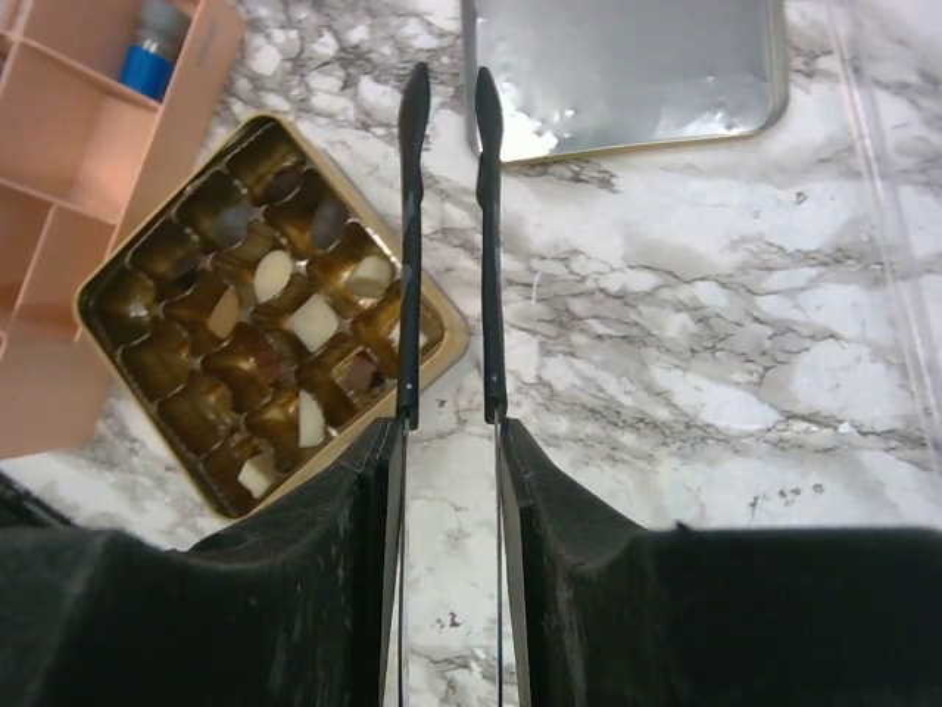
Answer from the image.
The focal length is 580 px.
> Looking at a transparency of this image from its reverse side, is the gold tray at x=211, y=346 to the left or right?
right
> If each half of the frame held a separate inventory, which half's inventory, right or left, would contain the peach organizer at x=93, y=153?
left
